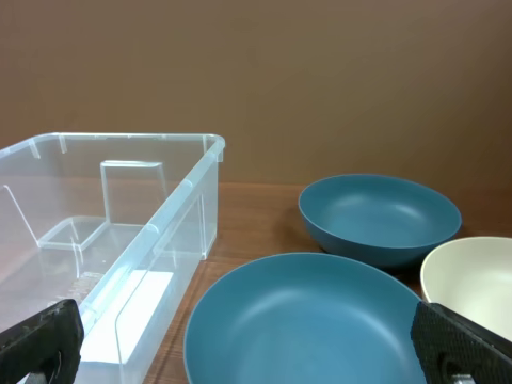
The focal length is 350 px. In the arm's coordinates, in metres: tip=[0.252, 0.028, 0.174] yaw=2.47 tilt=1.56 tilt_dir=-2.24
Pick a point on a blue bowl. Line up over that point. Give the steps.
Blue bowl: at (302, 320)
Going straight down, the gripper lands: below the image
Gap right in the image ≈ 0.039 m
Gap up in the image ≈ 0.178 m
Image right, in the arm's axes = (cos(yaw), sin(yaw)) = (cos(2.47), sin(2.47)) = (-0.783, 0.622)
Image up, in the arm's axes = (-sin(yaw), cos(yaw)) = (-0.622, -0.783)
Move = gap right × image right + gap up × image up = 0.039 × (-0.783, 0.622) + 0.178 × (-0.622, -0.783) = (-0.141, -0.115) m
New position = tip + move = (0.252, 0.028) + (-0.141, -0.115) = (0.111, -0.087) m
Length of the move = √((-0.141)² + (-0.115)²) = 0.182 m
Already lined up (within 0.02 m)? 0.182 ≥ 0.02, so no
